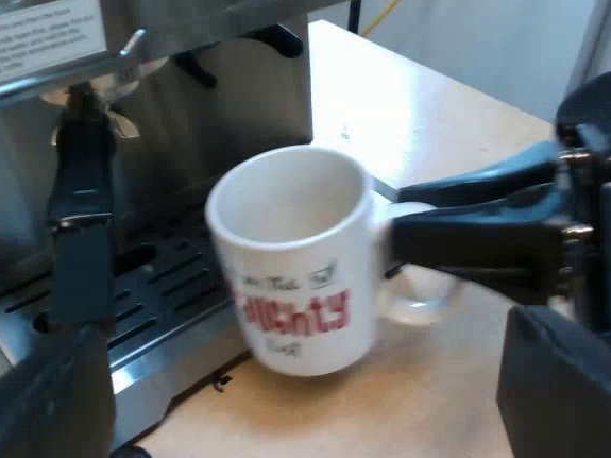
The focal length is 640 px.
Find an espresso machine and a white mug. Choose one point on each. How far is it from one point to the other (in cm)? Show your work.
Espresso machine: pixel (198, 27), depth ≈ 28.9 cm
White mug: pixel (302, 244), depth ≈ 28.0 cm
Difference across the image ≈ 10.7 cm
Depth difference = 28.9 − 28.0 = 0.9 cm
Straight-line distance = √(difference across the image² + depth difference²) = √(10.7² + 0.9²) = 10.7 cm
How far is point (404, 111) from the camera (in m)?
0.710
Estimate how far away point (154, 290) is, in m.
0.404
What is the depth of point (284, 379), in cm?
42.5
